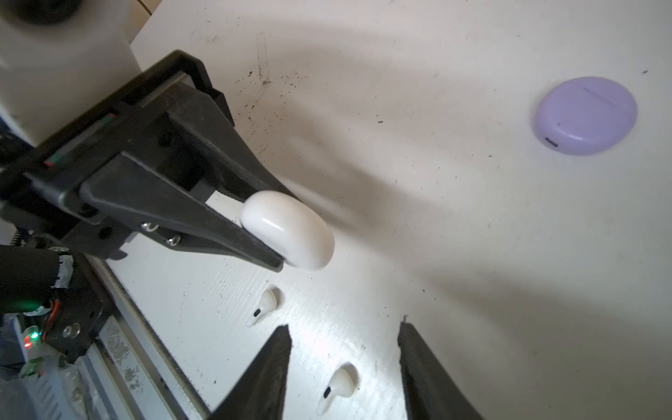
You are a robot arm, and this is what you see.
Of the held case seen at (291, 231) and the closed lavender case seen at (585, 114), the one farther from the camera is the closed lavender case.
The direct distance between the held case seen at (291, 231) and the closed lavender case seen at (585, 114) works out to 19.6 cm.
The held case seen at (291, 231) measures 2.3 cm across.
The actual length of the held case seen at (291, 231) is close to 4.4 cm.
